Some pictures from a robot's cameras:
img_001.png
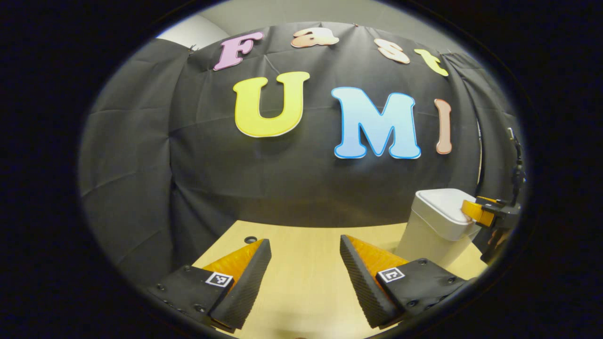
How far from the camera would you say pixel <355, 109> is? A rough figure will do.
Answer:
507mm.
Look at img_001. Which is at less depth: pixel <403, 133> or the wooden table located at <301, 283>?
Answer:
It looks like the wooden table located at <301, 283> is nearer.
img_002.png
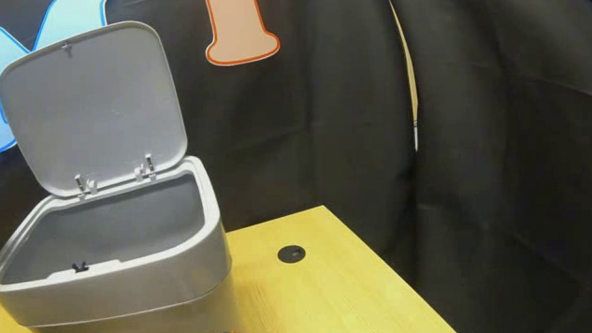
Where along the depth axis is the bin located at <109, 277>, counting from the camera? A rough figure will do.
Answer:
Looks like 147mm.
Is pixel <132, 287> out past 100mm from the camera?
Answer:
yes
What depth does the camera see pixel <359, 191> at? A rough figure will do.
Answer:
That's 728mm.
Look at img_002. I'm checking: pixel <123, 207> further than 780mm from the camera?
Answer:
no
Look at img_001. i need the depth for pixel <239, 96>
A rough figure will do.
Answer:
550mm.
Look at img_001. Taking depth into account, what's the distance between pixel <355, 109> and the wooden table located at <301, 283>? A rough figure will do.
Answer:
Estimated: 712mm.
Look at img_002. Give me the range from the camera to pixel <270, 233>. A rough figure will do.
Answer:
Roughly 640mm from the viewpoint.
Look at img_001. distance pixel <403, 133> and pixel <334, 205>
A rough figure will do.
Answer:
450mm
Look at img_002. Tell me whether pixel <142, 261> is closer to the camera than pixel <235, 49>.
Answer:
yes
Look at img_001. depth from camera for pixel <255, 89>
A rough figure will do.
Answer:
Approximately 537mm.
